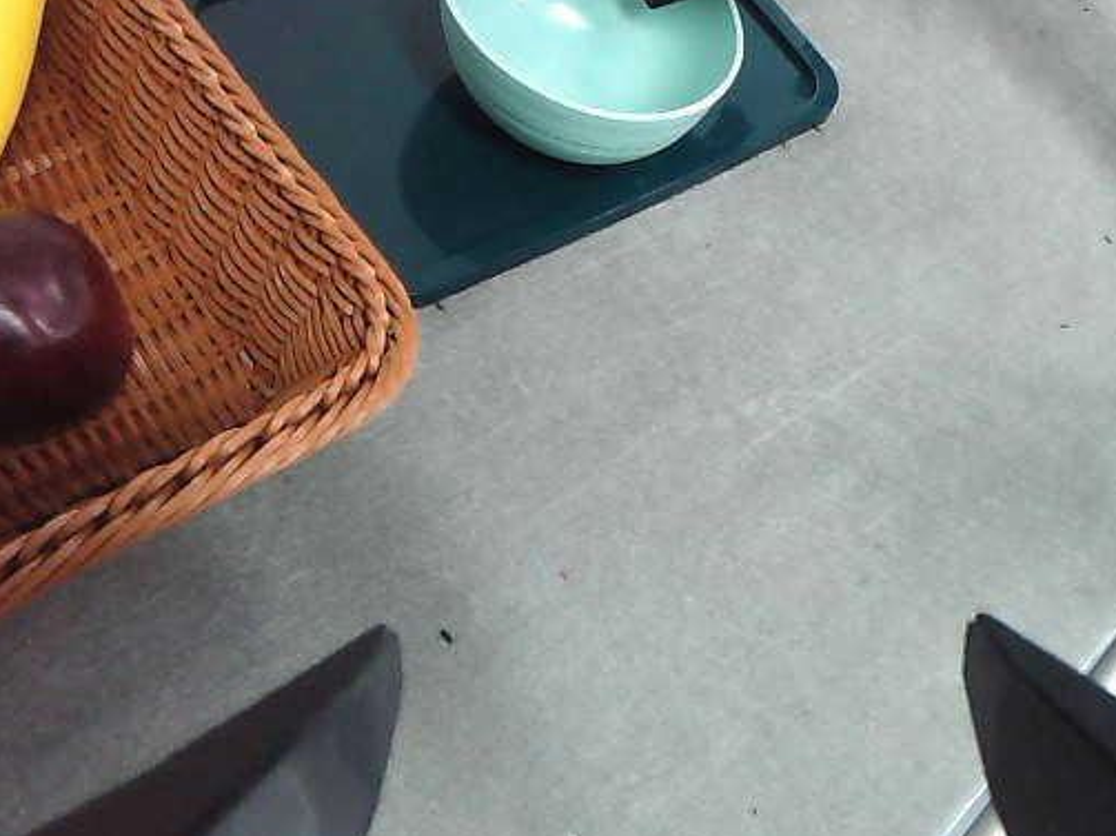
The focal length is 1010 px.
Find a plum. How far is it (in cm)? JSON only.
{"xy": [38, 324], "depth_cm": 25.3}
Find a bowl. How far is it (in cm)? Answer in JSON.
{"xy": [582, 18], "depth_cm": 44.7}
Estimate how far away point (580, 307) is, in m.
0.39
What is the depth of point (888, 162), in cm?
49.5
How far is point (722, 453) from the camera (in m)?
0.39
